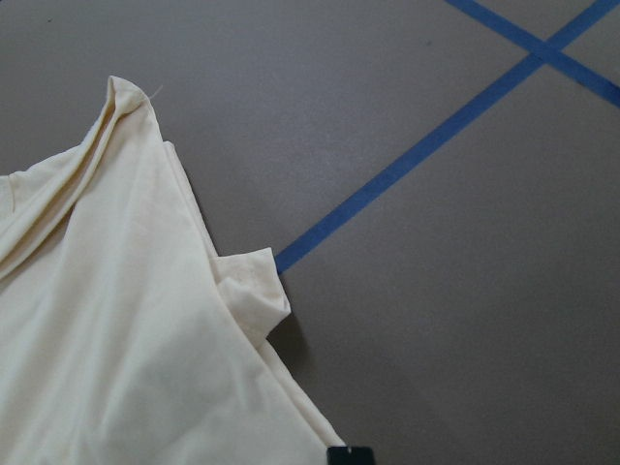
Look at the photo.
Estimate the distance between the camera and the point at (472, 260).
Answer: roughly 0.202 m
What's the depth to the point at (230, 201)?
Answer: roughly 0.251 m
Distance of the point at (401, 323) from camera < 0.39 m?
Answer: yes
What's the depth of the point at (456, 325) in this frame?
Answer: roughly 0.192 m
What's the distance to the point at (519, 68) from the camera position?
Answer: roughly 0.237 m
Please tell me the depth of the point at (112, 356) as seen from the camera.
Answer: roughly 0.208 m
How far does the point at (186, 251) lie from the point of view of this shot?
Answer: roughly 0.216 m
